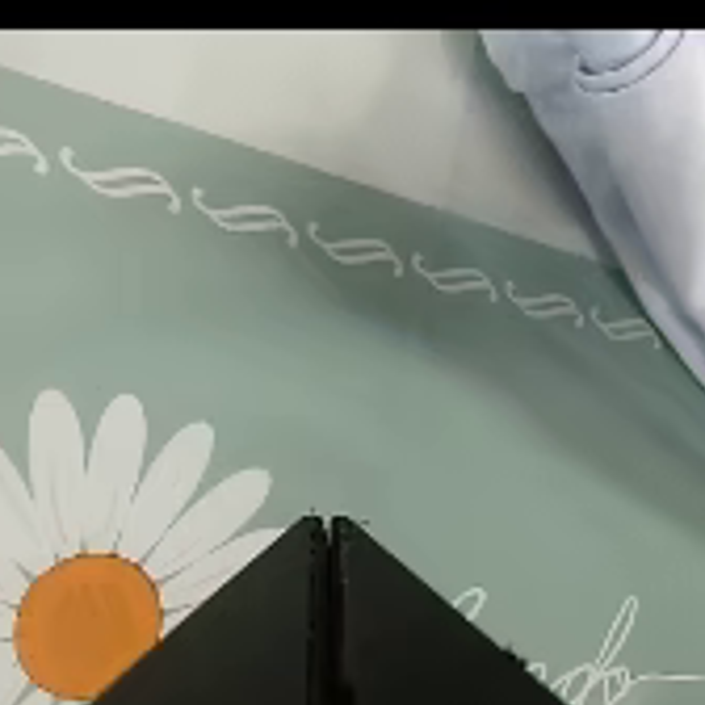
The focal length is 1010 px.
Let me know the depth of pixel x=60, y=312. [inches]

~9.9 in

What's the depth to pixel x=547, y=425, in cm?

~32.3 cm

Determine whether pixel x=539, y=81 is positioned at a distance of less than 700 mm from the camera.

yes

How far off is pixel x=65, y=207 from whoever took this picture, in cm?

~25.2 cm

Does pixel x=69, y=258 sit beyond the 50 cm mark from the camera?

no

